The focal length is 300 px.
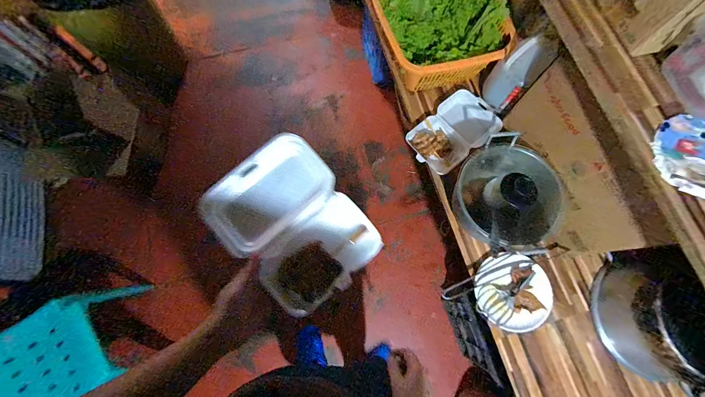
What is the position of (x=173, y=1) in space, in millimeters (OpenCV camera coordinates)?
(-1141, -1255, 1900)

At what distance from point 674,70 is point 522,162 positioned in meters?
0.327

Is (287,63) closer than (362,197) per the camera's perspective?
No

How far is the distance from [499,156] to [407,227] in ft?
2.224

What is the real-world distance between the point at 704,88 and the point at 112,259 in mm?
1845

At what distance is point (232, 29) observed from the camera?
191.1 cm

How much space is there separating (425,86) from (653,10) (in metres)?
0.545

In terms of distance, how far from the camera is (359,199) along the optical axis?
1517 mm

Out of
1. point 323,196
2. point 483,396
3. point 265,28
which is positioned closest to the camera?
point 323,196

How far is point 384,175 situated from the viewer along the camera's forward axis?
155.4 cm

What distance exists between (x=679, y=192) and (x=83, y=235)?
1.831 meters

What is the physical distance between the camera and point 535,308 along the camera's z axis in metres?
0.791

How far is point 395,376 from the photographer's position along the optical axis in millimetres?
551

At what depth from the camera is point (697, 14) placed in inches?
18.27

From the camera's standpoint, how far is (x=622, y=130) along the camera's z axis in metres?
0.501

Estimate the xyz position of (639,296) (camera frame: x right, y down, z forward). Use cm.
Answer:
(65.2, 22.1, 67.7)

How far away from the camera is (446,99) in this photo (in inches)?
37.43

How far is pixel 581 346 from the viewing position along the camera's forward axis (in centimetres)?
78.2

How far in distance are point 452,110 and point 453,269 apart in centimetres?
75.9

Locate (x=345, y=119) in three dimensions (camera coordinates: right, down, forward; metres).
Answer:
(-0.037, -0.439, 1.655)

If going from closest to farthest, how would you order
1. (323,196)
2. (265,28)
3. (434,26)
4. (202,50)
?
(323,196) < (434,26) < (202,50) < (265,28)

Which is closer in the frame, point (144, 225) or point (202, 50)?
point (144, 225)

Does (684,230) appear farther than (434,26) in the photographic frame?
No
